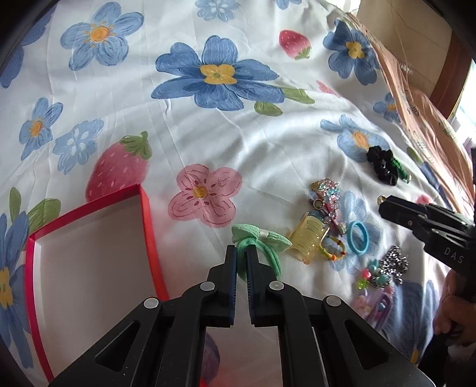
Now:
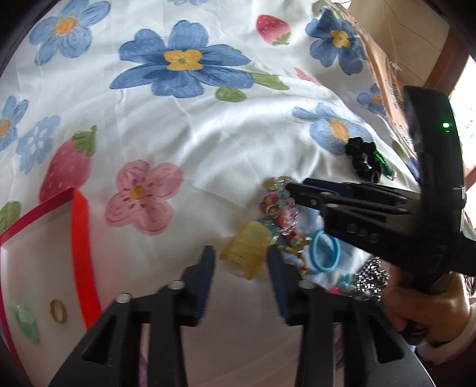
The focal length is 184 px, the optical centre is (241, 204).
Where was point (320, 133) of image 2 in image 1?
[346, 143]
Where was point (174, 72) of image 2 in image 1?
[212, 86]
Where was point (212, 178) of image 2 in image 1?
[266, 181]
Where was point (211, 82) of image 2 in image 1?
[247, 96]
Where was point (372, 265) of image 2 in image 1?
[393, 253]
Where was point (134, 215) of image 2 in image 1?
[199, 211]
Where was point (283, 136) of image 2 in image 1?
[317, 146]
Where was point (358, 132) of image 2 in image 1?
[377, 141]
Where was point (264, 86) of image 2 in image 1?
[294, 100]
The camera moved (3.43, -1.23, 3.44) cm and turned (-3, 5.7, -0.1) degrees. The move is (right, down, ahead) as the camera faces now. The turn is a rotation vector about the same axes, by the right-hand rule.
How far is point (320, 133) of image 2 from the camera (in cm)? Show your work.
Match in image 1: (346, 143)
Lens distortion: too large to triangulate
Depth ≈ 23.6 cm
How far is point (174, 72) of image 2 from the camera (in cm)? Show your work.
Match in image 1: (212, 86)
Lens distortion: too large to triangulate
Depth ≈ 25.5 cm
